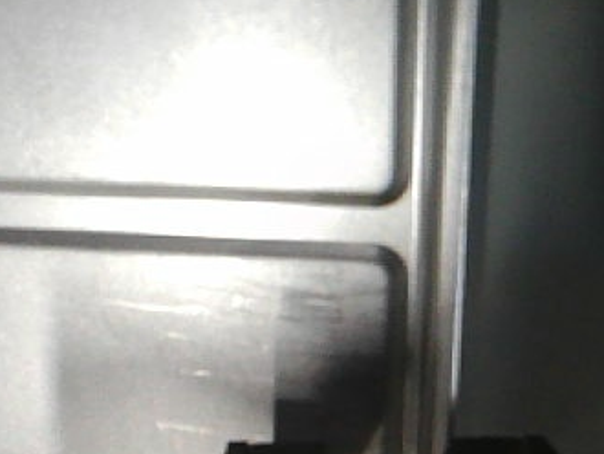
In this image, the depth of the surface at (334, 21) is roughly 0.118 meters.
The image puts the surface at (205, 187) at a depth of 0.126 meters.
The real-world distance between the surface at (524, 361) and the surface at (582, 359) is approximately 0.009 meters.
The camera is separated from the surface at (524, 361) by 0.136 meters.
Seen from the camera, the surface at (582, 359) lies at a depth of 0.135 meters.
From where the picture was taken, the surface at (509, 260) is about 0.133 meters away.
The surface at (178, 116) and the surface at (518, 61) sit about 0.048 meters from each other.
